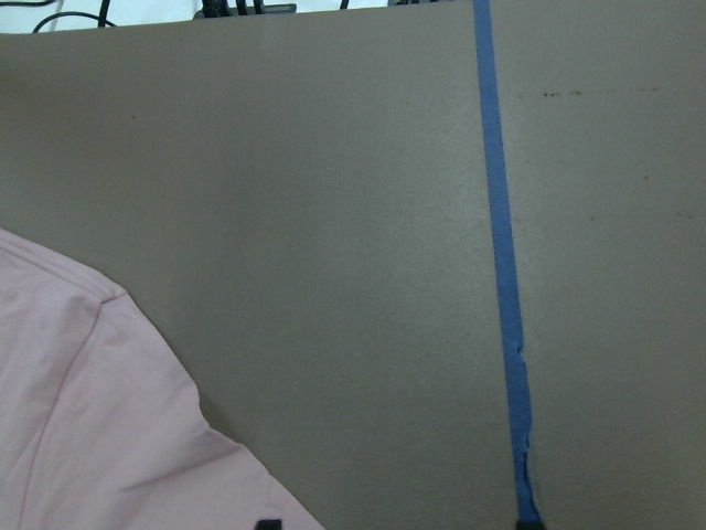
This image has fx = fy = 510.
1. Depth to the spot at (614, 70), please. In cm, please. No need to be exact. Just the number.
29
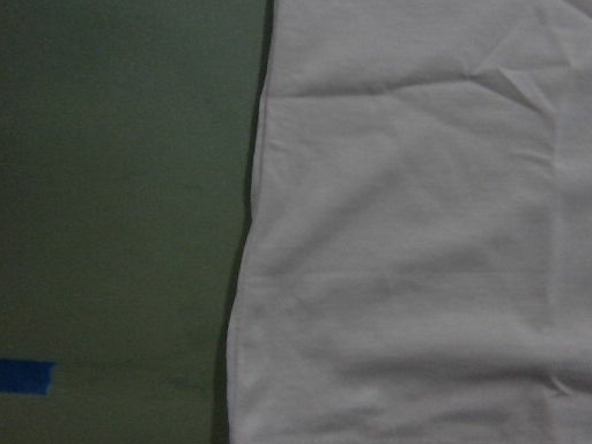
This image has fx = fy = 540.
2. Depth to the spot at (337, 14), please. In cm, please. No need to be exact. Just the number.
18
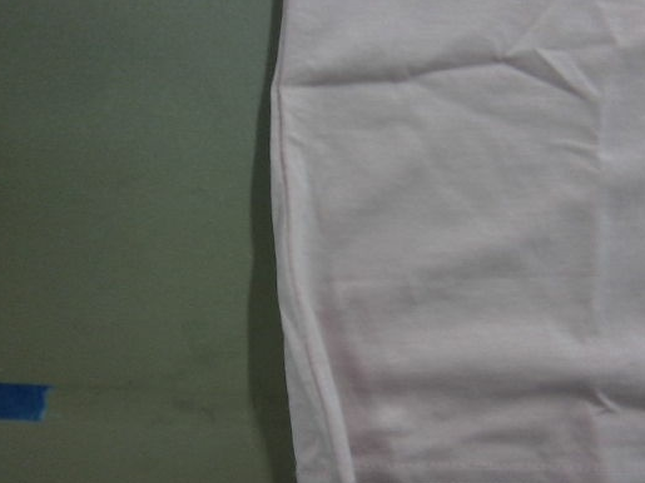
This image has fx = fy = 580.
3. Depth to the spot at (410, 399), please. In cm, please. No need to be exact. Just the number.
18
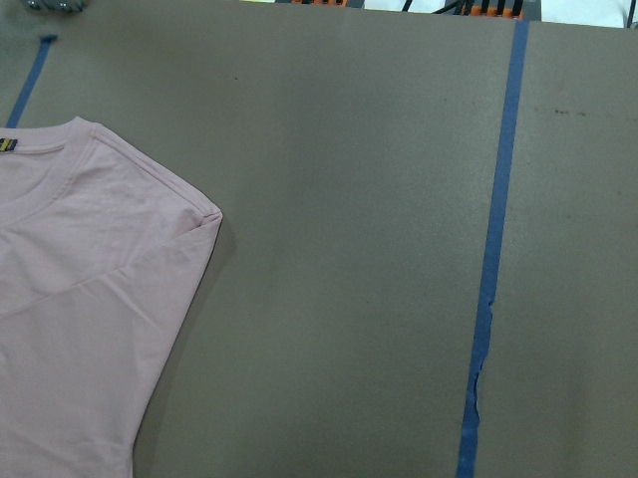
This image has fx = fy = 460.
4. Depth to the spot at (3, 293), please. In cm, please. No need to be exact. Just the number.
35
